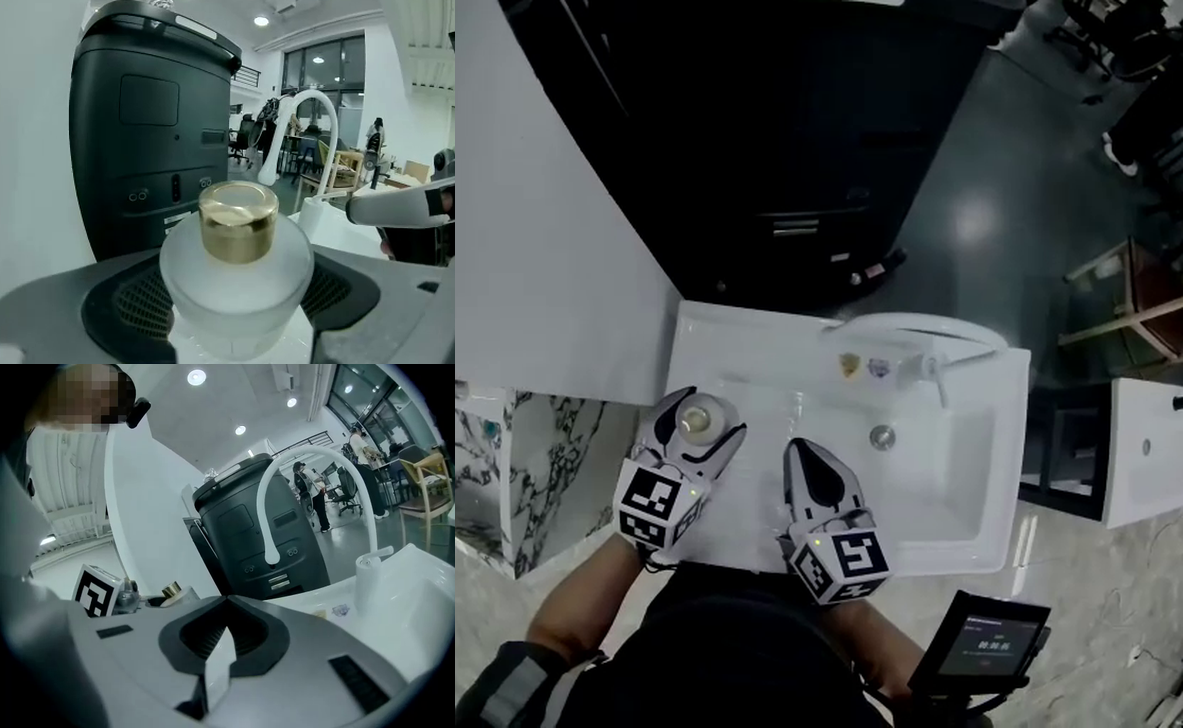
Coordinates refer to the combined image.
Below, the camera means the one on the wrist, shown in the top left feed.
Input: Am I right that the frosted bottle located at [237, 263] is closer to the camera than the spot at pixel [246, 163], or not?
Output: yes
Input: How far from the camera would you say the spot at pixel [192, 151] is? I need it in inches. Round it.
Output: 19 inches.
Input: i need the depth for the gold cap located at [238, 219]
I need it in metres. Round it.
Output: That's 0.06 metres.
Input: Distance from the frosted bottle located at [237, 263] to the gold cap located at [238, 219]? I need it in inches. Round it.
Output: Roughly 1 inch.
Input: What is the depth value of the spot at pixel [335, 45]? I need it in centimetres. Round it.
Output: I'd estimate 367 centimetres.
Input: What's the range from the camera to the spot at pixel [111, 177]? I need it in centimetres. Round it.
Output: Roughly 37 centimetres.
